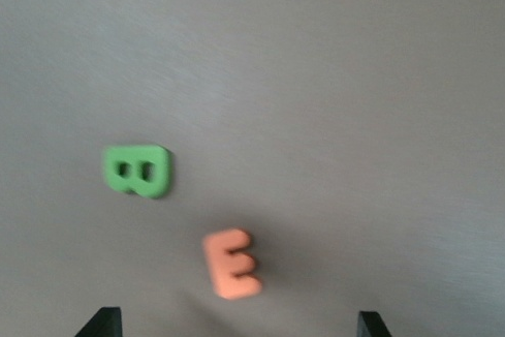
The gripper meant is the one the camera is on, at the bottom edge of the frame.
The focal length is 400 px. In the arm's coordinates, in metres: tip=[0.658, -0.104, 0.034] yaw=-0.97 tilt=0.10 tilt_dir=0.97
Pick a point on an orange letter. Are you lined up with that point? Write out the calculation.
Orange letter: pixel (231, 266)
Going straight down, the gripper lands at: (248, 301)
Error right in the picture ≈ -0.006 m
Error up in the picture ≈ 0.019 m
Picture right, in the arm's axes = (cos(yaw), sin(yaw)) = (cos(-0.97), sin(-0.97)) = (0.565, -0.825)
Picture up, in the arm's axes = (-sin(yaw), cos(yaw)) = (0.825, 0.565)
Move = error right · picture right + error up · picture up = -0.006 · (0.565, -0.825) + 0.019 · (0.825, 0.565) = (0.012, 0.016) m
New position = tip + move = (0.658, -0.104) + (0.012, 0.016) = (0.670, -0.088) m
Distance to move = √(0.012² + 0.016²) = 0.02000 m
Lined up (within 0.02 m)? 0.02000 ≥ 0.02, so no
